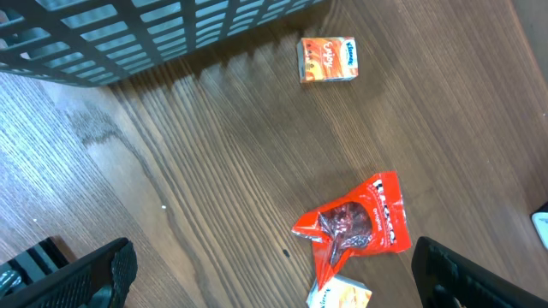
What's the grasp width for the small orange carton at (328,56)?
Answer:
around 5.3 cm
Okay, and how long is the small orange carton at (328,56)?
Answer:
around 7.6 cm
Along the viewing direction, how far away is the red crinkly snack bag?
Answer:
around 34.3 cm
What's the spatial distance between the red crinkly snack bag at (354,227) and the small orange carton at (328,56)?
Answer:
around 21.7 cm
